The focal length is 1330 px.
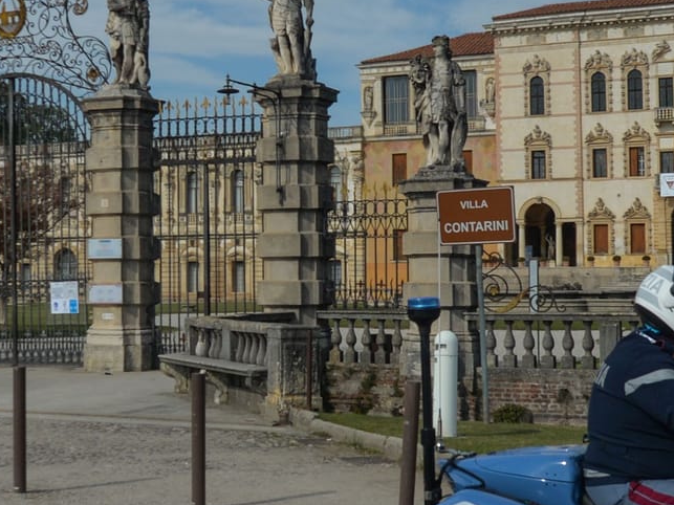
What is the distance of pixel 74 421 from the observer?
14.7 metres

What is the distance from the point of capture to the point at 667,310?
4.85 meters

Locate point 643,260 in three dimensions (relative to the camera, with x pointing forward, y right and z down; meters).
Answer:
(61.40, 14.25, 0.36)

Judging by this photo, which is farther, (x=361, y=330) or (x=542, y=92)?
(x=542, y=92)

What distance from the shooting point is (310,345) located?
1486 cm

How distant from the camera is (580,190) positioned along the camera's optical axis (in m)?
62.9

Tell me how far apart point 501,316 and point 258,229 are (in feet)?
18.9

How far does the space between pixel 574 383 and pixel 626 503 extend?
10.6 metres

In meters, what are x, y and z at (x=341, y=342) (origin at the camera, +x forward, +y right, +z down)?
(16.58, 0.06, 1.11)

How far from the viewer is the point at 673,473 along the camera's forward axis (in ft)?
15.7

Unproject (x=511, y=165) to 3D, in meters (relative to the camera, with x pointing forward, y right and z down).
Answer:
(64.02, 8.45, -4.25)

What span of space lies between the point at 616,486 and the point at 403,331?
11.1 m

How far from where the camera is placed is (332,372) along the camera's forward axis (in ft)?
52.7

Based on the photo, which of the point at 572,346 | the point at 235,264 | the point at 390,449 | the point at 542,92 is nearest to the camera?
the point at 390,449

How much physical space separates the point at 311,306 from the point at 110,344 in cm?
322

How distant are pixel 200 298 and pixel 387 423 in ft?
36.9

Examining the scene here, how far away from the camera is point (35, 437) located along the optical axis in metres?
13.4

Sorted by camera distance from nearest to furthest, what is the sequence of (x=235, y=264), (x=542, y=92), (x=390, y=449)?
(x=390, y=449)
(x=235, y=264)
(x=542, y=92)

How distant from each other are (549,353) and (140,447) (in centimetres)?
530

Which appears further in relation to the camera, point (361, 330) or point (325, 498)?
point (361, 330)

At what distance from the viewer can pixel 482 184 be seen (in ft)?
48.2

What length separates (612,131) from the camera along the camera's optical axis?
6220 centimetres

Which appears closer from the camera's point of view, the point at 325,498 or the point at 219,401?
the point at 325,498
